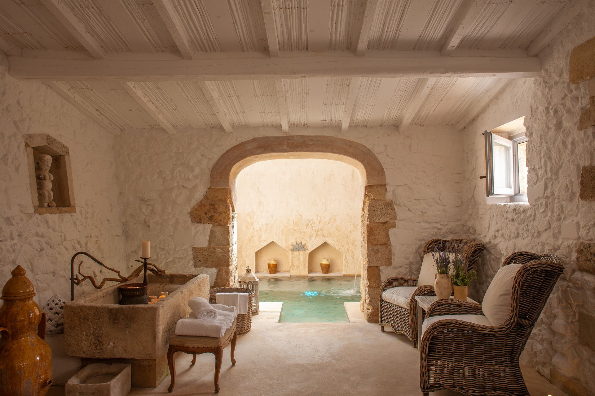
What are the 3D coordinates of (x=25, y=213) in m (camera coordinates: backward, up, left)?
(-2.87, -0.12, 2.00)

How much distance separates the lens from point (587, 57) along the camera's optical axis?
2.30 m

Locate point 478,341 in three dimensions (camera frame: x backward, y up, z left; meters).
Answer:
(-2.34, -0.86, -1.08)

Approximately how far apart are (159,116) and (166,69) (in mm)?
1298

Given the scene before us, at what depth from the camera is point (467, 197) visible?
434cm

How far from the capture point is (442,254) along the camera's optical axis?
337cm

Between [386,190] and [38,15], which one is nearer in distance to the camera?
[38,15]

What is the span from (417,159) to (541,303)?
7.93ft

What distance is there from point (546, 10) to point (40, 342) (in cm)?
357

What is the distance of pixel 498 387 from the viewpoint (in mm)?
2330

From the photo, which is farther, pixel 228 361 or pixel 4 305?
pixel 228 361

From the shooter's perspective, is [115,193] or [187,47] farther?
[115,193]

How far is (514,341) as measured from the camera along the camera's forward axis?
2336 mm

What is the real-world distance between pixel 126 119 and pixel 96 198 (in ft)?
2.97

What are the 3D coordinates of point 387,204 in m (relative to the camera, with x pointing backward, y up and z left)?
(-4.46, -0.08, -1.03)

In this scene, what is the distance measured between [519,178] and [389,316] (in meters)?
1.83

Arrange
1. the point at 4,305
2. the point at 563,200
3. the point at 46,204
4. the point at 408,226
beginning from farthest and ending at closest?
1. the point at 408,226
2. the point at 46,204
3. the point at 563,200
4. the point at 4,305

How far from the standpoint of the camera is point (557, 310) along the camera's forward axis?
103 inches

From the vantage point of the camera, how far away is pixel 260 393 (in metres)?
2.62

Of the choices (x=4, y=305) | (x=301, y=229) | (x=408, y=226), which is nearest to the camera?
(x=4, y=305)

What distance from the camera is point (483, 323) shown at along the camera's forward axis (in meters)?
2.49

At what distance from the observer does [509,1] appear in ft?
7.47

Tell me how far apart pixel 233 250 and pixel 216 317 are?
6.70ft
